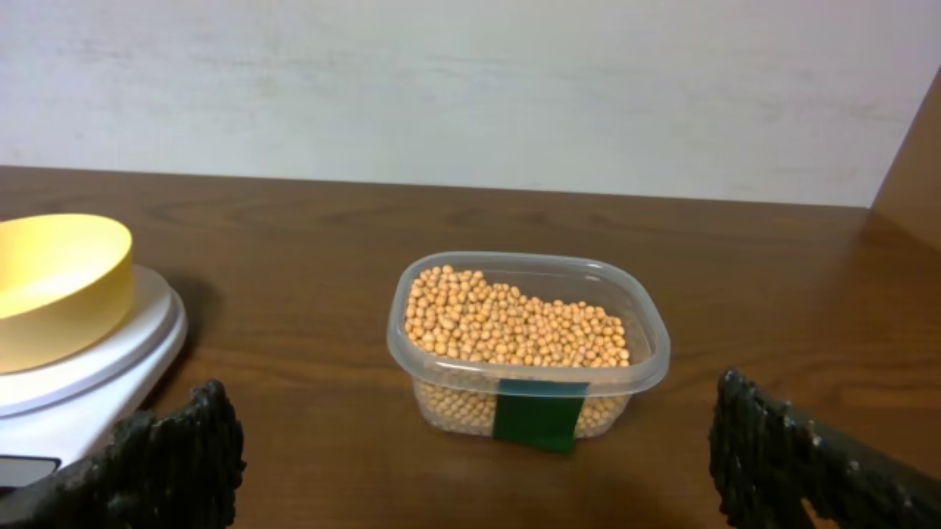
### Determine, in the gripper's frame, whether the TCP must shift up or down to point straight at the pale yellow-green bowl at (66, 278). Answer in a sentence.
For pointing at the pale yellow-green bowl at (66, 278), the required vertical shift in the tool frame is down.

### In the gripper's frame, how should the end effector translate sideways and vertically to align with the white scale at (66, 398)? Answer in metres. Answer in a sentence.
In gripper coordinates, pointing the fingers straight at the white scale at (66, 398) calls for a shift of 0.226 metres left and 0.110 metres down.

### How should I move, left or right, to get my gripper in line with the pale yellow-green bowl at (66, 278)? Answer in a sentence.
The pale yellow-green bowl at (66, 278) lies to the gripper's left.

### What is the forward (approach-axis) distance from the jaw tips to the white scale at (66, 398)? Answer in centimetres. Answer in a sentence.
Counting only the direction the gripper points, the white scale at (66, 398) is ahead of the jaw tips by 13.7 centimetres.

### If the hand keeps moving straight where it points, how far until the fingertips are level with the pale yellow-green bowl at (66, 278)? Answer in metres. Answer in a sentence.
The remaining forward travel before the fingers are even with the pale yellow-green bowl at (66, 278) is 0.216 metres.

